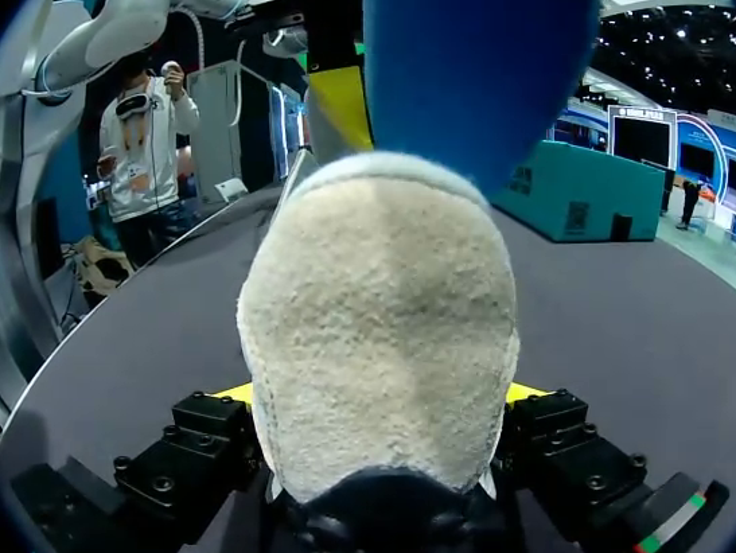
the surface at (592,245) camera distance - 12.7in
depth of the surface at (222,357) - 7.1in
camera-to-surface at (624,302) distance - 7.6in
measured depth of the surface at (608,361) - 5.4in
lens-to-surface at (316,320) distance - 1.9in
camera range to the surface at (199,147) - 154.8in
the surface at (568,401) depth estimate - 2.6in
